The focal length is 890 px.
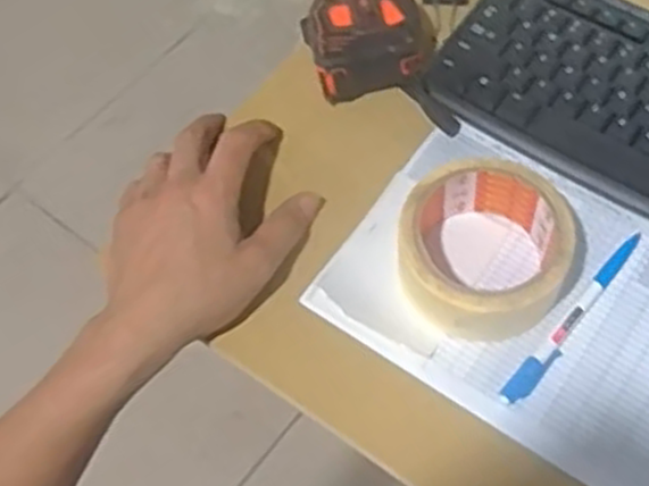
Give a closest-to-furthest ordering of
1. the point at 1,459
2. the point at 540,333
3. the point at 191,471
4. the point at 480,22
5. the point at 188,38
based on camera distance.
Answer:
the point at 1,459 < the point at 540,333 < the point at 480,22 < the point at 191,471 < the point at 188,38

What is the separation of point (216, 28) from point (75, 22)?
434 millimetres

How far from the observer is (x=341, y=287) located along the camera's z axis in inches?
21.13

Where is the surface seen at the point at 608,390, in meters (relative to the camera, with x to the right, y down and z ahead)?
(0.161, 0.084, 0.499)

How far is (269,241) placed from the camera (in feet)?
1.754

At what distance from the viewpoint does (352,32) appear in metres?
0.589

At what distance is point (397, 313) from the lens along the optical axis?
1.720ft

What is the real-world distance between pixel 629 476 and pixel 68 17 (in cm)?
221.5

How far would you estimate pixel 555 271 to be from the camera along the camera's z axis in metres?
0.485

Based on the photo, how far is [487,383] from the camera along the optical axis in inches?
19.80

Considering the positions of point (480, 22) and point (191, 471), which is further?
point (191, 471)

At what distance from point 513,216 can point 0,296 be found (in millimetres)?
1665

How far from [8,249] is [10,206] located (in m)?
0.099

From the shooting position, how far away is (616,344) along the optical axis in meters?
0.511

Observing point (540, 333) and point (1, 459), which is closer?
point (1, 459)

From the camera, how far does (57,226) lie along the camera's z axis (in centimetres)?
203.1

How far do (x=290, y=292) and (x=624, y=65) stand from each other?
736 millimetres

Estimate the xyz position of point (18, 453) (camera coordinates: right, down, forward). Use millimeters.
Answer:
(-159, 110, 471)

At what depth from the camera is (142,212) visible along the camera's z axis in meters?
0.544

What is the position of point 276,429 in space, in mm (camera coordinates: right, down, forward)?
(-87, 341, 1626)

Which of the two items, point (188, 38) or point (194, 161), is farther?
point (188, 38)

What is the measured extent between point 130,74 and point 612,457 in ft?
6.167

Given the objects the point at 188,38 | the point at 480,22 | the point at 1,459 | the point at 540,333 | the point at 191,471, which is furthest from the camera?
the point at 188,38
